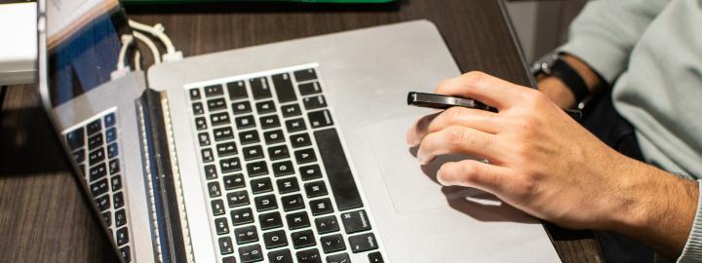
estimated 3D distance, the spacebar key at (x=337, y=169) to the black pen at (x=460, y=103): 11.4 centimeters
estimated 3D distance, the wristwatch at (x=563, y=75) to the laptop trackpad at (x=409, y=171): 31.2 centimeters
depth to the laptop trackpad: 80.6 centimeters
